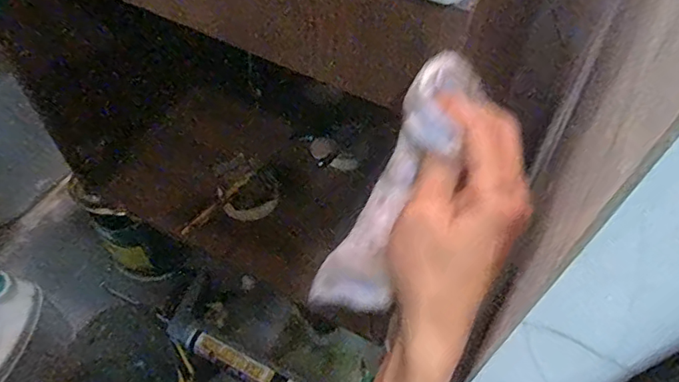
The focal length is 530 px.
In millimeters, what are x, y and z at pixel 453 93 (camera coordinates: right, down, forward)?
(63, -53, 292)

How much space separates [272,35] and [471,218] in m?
0.64

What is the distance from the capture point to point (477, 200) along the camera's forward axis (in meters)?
0.27

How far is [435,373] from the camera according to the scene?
29.4 centimetres

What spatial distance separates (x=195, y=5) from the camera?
0.75 metres

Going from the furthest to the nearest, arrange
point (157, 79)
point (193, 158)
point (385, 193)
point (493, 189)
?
point (193, 158), point (157, 79), point (385, 193), point (493, 189)

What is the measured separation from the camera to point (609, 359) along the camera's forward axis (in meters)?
0.23

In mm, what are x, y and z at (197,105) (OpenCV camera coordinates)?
(-225, -135, 847)

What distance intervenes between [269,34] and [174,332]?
1.708 ft

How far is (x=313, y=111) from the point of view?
0.90 m

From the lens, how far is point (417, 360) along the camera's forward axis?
29.1 cm

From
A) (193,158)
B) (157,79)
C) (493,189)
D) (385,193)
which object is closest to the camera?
(493,189)

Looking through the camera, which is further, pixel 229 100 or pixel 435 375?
pixel 229 100

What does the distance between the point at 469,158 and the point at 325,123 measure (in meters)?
0.64

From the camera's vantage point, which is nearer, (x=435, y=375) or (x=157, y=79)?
(x=435, y=375)

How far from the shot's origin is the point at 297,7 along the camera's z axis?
2.625 feet

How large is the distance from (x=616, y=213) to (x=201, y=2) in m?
0.70

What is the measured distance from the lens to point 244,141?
0.90 metres

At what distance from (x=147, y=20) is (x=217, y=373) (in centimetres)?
56.8

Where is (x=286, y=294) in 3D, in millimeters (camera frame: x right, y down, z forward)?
(-93, 181, 931)

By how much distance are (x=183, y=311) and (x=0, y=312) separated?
26.8 cm

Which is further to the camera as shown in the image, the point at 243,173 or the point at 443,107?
the point at 243,173

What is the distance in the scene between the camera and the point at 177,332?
2.984ft
